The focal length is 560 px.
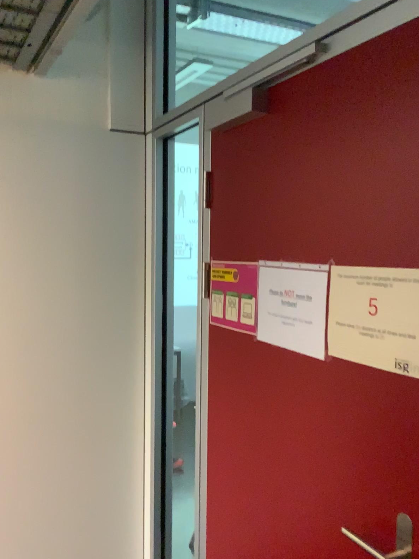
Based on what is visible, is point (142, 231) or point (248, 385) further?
point (142, 231)

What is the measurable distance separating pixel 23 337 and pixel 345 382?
1.39m

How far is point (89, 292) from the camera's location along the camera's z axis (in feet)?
7.59

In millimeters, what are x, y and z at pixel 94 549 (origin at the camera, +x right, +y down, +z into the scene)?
(-492, 1155, 2368)

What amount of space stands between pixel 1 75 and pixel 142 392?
139 cm

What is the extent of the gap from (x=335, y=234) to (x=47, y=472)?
161cm

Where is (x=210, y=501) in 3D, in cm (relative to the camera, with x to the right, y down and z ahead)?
(0, 76, 191)

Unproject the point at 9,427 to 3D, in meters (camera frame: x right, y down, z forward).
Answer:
(-0.79, 0.58, 2.18)

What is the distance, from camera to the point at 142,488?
243 cm

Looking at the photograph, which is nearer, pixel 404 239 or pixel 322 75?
pixel 404 239

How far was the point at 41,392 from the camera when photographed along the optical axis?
2235mm

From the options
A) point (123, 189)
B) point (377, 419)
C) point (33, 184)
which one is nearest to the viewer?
point (377, 419)

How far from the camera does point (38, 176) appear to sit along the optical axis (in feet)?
7.20

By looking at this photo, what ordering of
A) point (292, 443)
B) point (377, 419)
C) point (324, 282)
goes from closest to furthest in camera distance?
point (377, 419), point (324, 282), point (292, 443)

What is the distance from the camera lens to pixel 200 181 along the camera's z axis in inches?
75.7

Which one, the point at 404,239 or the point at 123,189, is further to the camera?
the point at 123,189

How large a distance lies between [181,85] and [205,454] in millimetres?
1579

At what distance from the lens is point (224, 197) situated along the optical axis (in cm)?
180

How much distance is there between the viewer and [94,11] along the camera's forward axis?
2279 mm

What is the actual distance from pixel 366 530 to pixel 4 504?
1.54 meters

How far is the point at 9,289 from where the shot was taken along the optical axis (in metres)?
2.16

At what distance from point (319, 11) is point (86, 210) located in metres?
2.01

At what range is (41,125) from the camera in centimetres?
220
